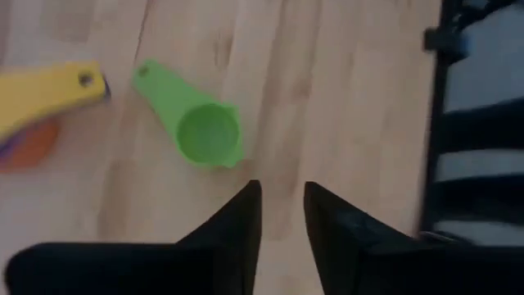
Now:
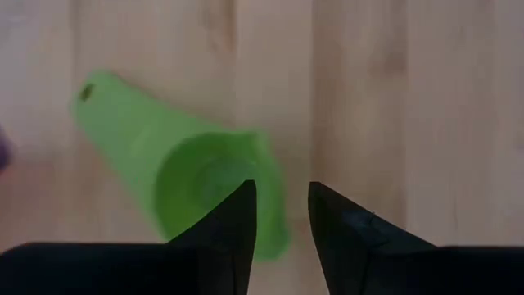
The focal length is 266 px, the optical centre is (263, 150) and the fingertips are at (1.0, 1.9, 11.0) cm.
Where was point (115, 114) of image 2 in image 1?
[161, 89]
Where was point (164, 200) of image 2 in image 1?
[182, 138]
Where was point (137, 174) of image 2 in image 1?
[171, 122]
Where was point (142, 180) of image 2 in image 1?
[173, 125]
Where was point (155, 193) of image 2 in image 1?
[180, 133]
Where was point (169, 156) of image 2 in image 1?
[190, 115]
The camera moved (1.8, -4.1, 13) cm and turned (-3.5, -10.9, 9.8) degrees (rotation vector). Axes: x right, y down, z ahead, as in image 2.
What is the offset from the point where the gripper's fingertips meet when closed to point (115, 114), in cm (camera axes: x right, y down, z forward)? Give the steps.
Match in image 1: (161, 89)
Lens distortion: small
Corrected for the turn = (161, 89) rotated by (3.5, 10.9, -9.8) degrees = (205, 89)
Parallax in x = 205 - 115 = 90 px
Pixels from centre = 205 - 263 = -58 px
Depth = (focal length * move right - pixels from centre * move ahead) / parallax = (266 * 1.8 - (-58) * 13) / 90 = (478.8 - (-754)) / 90 = 1232.8 / 90 = 13.7 cm
Right of the camera = (x - centre x) * depth / focal length = (115 - 263) * 13.7 / 266 = -7.6 cm
Down from the camera = (y - centre y) * depth / focal length = (114 - 150) * 13.7 / 266 = -1.9 cm
Offset = (right, down, depth) - fingertips = (-7.6, -1.9, 13.7) - (1.0, 1.9, 11.0) = (-8.6, -3.8, 2.7) cm
Between the fingers? no
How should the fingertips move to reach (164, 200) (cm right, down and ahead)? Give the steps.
Match in image 1: (182, 138)
Lens distortion: small
Corrected for the turn = (182, 138) rotated by (3.5, 10.9, -9.8) degrees = (232, 132)
Parallax in x = 232 - 164 = 68 px
Pixels from centre = 232 - 263 = -31 px
Depth = (focal length * move right - pixels from centre * move ahead) / parallax = (266 * 1.8 - (-31) * 13) / 68 = (478.8 - (-403)) / 68 = 881.8 / 68 = 13.0 cm
Right of the camera = (x - centre x) * depth / focal length = (164 - 263) * 13.0 / 266 = -4.8 cm
Down from the camera = (y - centre y) * depth / focal length = (200 - 150) * 13.0 / 266 = 2.4 cm
Offset = (right, down, depth) - fingertips = (-4.8, 2.4, 13.0) - (1.0, 1.9, 11.0) = (-5.8, 0.5, 2.0) cm
Between the fingers? no
